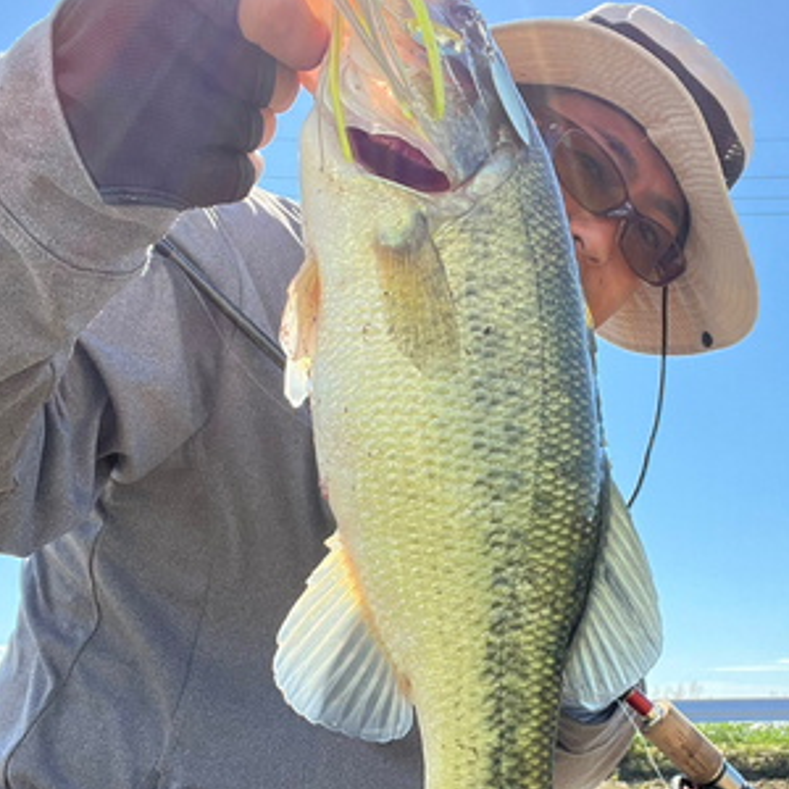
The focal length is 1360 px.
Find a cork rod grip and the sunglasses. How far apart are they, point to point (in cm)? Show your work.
Cork rod grip: at (682, 745), depth ≈ 89.6 cm
Sunglasses: at (611, 201), depth ≈ 83.4 cm
Offset in the image plane ≈ 35.0 cm
Depth offset = 89.6 - 83.4 = 6.2 cm
Distance = √(offset in the image plane² + depth offset²) = √(35.0² + 6.2²) = 35.5 cm
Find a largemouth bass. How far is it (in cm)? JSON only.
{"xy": [451, 506], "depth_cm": 51.1}
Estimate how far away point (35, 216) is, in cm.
51.6
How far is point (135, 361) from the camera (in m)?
0.61
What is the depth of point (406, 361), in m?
0.51
